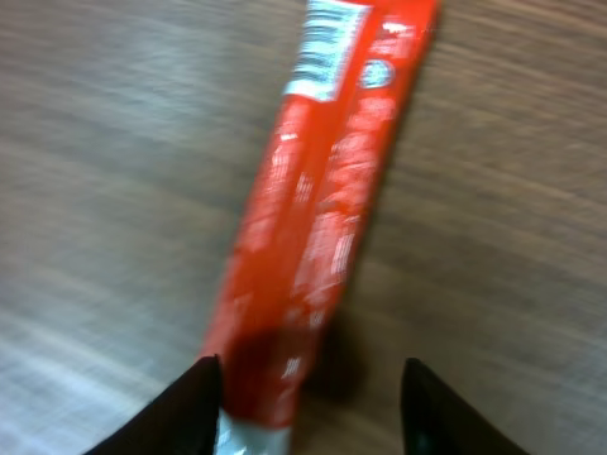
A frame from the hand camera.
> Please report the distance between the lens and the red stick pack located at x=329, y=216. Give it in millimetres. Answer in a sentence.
The distance from the camera to the red stick pack located at x=329, y=216 is 109 mm.
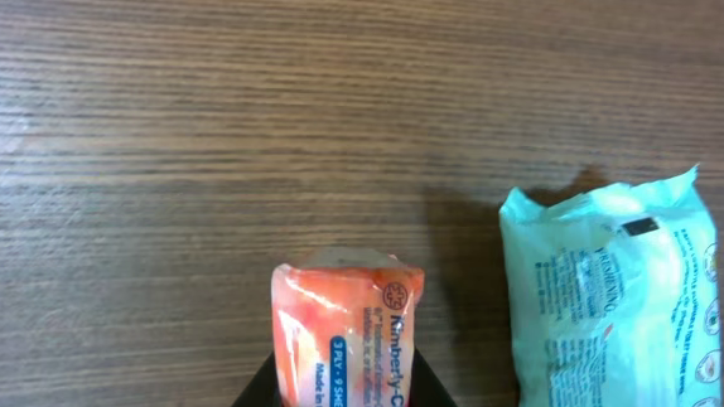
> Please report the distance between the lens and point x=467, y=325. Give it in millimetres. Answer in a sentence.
The distance from the camera to point x=467, y=325 is 154 mm.
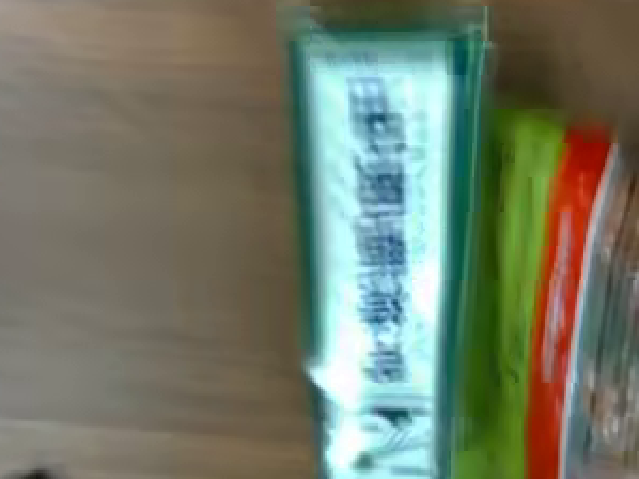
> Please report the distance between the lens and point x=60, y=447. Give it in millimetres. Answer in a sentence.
The distance from the camera to point x=60, y=447 is 179 mm.
